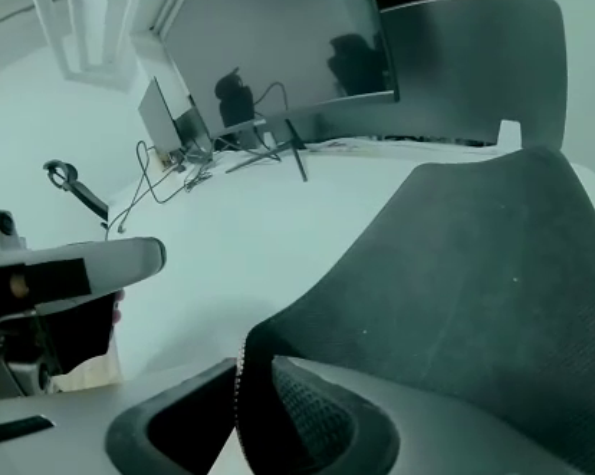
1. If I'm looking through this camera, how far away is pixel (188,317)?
19.2cm
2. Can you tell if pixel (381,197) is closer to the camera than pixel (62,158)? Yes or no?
yes
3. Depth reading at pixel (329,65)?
28.0cm
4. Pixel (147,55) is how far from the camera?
105.4cm
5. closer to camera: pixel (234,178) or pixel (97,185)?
pixel (234,178)
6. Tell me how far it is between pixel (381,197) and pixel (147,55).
186.7cm
